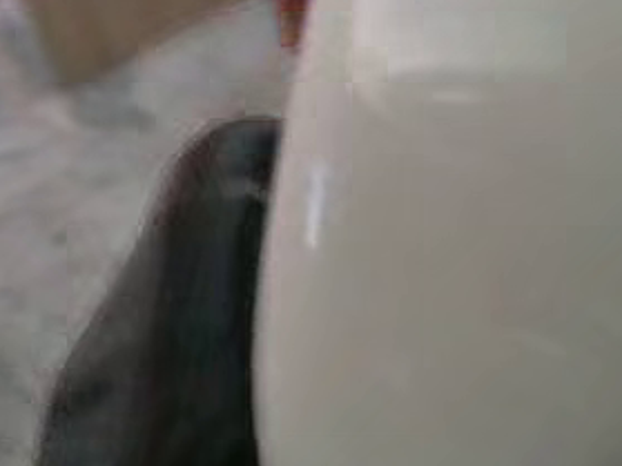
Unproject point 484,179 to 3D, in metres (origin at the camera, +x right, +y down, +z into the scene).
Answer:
(0.014, -0.004, 0.071)

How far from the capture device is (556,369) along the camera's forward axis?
72mm

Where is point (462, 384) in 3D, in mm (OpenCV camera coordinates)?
(12, 12, 74)

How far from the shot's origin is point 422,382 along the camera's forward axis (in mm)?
75

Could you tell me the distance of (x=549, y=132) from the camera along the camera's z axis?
69 mm

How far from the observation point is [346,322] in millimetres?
77

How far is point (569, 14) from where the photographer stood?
0.067m

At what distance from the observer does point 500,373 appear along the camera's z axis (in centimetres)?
7.3

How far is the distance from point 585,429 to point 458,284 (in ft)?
0.049

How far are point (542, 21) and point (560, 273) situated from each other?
0.063 ft

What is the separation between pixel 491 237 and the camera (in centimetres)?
7.2

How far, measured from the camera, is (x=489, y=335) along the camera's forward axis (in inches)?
2.87

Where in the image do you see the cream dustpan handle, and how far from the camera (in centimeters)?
(616, 143), 6.7 centimeters

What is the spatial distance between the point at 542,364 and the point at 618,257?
0.010m
